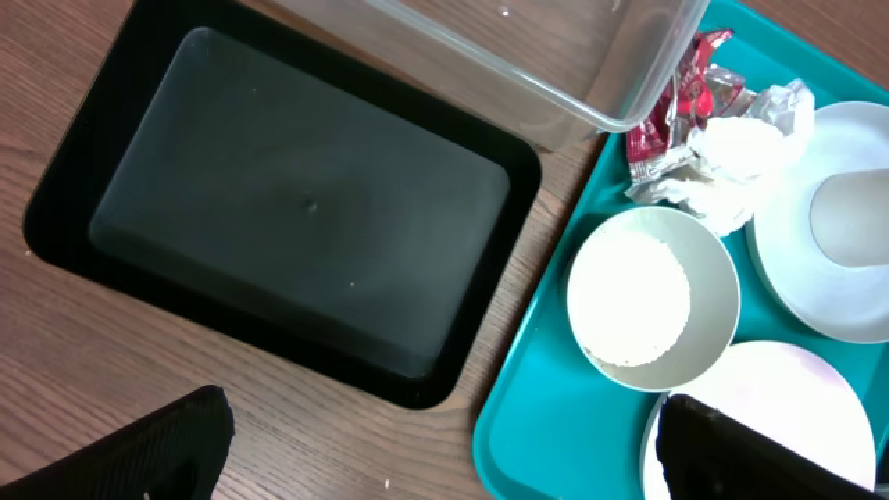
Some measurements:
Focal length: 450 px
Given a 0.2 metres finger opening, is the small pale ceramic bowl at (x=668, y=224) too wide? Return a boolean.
False
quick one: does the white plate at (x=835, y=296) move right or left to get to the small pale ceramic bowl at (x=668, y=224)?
left
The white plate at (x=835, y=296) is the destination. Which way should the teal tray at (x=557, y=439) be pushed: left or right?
right
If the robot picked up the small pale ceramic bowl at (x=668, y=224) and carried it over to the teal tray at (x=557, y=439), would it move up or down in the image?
down
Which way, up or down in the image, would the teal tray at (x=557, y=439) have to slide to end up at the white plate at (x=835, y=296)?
up
